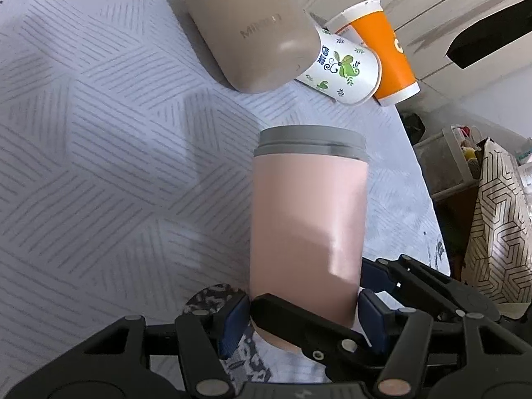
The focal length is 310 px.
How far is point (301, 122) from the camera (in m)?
0.26
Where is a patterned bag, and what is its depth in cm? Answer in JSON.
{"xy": [501, 222], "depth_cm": 62.5}
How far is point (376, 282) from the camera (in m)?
0.19
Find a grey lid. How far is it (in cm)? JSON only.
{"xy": [311, 141], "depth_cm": 12.5}
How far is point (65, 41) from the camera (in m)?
0.13
